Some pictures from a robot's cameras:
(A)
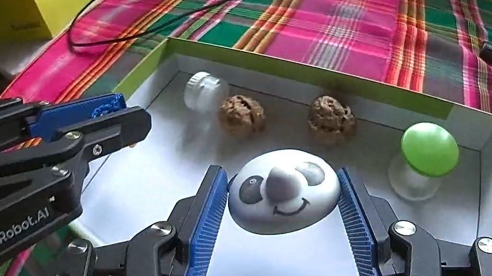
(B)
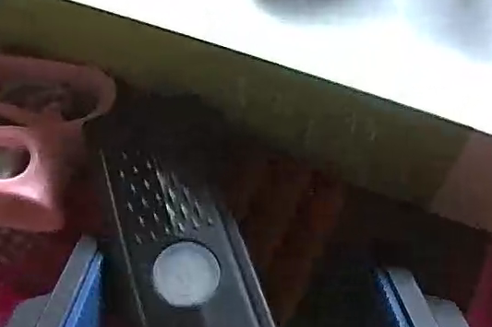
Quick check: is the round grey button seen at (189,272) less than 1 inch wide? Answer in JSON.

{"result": true}

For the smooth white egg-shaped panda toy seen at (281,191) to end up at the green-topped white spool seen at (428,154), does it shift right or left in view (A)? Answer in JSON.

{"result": "right"}

